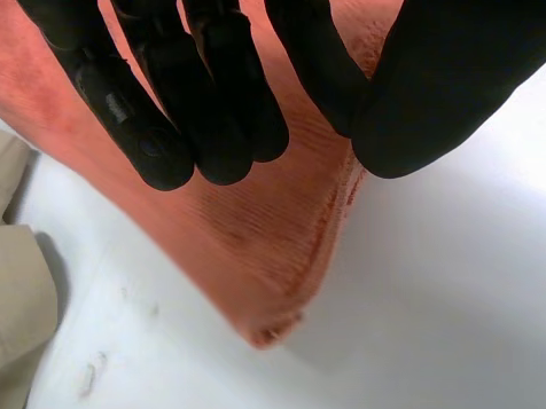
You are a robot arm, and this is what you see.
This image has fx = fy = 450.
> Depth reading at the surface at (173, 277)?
22 cm
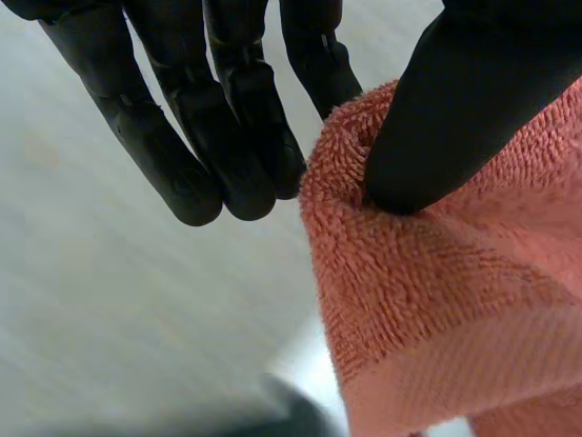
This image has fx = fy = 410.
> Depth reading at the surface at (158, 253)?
49 cm
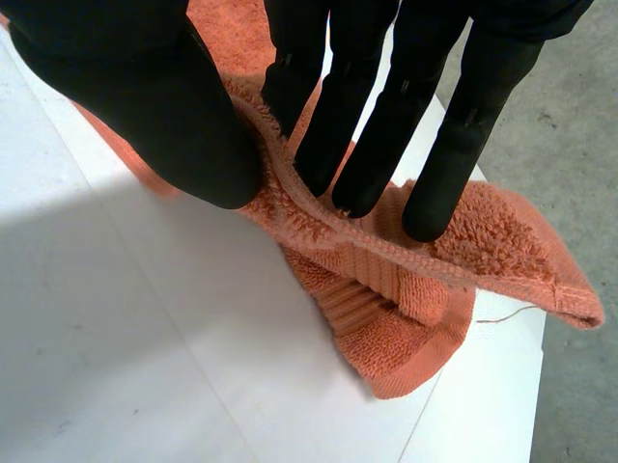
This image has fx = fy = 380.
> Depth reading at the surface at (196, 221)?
19 cm
